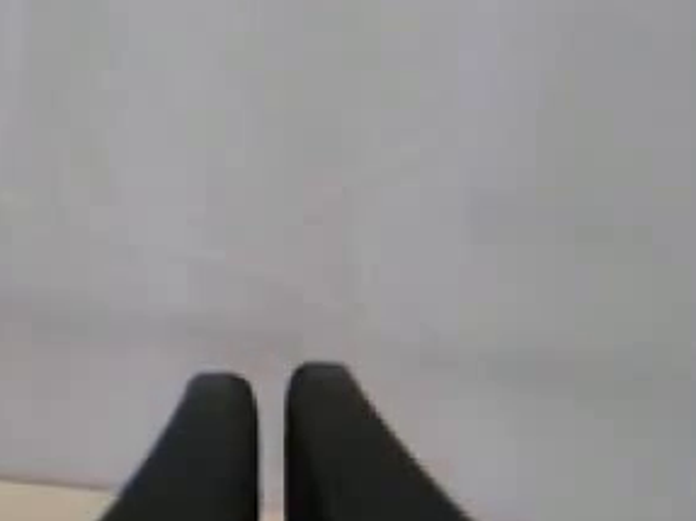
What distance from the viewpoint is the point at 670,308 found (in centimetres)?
70.8

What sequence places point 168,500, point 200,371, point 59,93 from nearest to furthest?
point 168,500 < point 59,93 < point 200,371

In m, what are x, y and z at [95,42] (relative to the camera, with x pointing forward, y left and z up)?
(0.638, 0.138, 0.119)

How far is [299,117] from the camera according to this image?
2.161 feet

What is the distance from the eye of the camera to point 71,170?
66.3 cm

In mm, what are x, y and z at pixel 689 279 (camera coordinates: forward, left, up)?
(702, -191, -10)

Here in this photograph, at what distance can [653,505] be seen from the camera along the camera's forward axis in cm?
75.2

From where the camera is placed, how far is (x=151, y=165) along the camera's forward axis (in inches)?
26.16

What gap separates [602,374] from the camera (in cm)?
72.1

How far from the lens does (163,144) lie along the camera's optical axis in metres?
0.660

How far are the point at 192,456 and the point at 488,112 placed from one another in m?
0.583

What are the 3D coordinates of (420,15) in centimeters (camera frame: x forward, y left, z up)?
(64.2, -3.9, 13.2)

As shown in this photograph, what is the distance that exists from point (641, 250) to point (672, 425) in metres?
0.111

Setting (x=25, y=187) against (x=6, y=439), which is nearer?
(x=25, y=187)

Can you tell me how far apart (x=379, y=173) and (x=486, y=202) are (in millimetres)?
62

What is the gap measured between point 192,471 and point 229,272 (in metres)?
0.599

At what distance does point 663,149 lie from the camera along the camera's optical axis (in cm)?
67.5

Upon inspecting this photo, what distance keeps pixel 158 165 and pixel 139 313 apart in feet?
0.300

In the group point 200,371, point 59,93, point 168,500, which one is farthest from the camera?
point 200,371

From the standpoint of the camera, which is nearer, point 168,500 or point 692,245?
point 168,500

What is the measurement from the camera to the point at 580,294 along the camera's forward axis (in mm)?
703

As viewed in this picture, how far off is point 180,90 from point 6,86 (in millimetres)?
98
